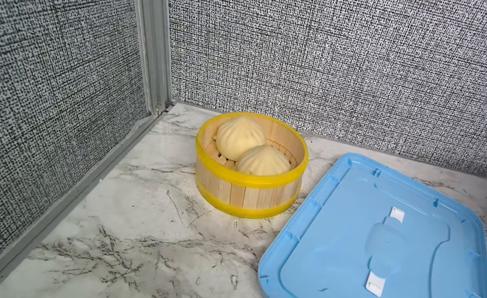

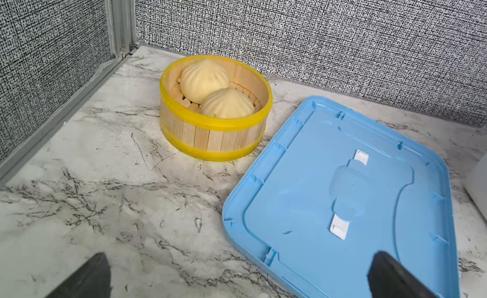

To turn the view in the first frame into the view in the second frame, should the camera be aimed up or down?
down
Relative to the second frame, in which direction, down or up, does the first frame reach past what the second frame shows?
up
